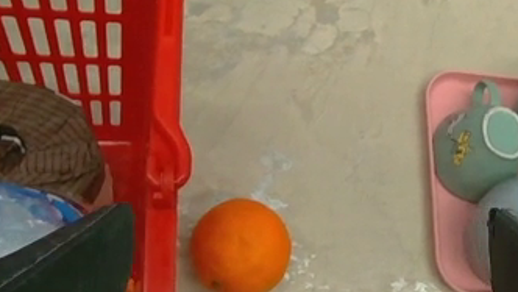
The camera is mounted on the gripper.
Q: The orange at (x=241, y=245) is the goal: which vertical direction on screen gets the mug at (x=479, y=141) there?
A: down
Q: In the frame, are the jaws right or left of the mug?
A: left
Q: Gripper needs to line up with the orange at (x=241, y=245). Right or left?
A: left
